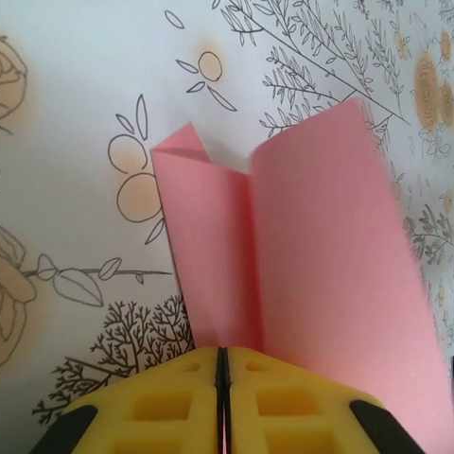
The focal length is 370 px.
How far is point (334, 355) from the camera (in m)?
0.084
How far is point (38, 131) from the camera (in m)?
0.070
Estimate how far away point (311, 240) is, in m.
0.083
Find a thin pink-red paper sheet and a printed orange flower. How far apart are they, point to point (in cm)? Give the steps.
Thin pink-red paper sheet: at (298, 271), depth ≈ 8.6 cm
Printed orange flower: at (426, 78), depth ≈ 22.0 cm
Offset in the image plane ≈ 14.7 cm
Depth offset = 22.0 - 8.6 = 13.4 cm
Distance = √(offset in the image plane² + depth offset²) = √(14.7² + 13.4²) = 19.9 cm
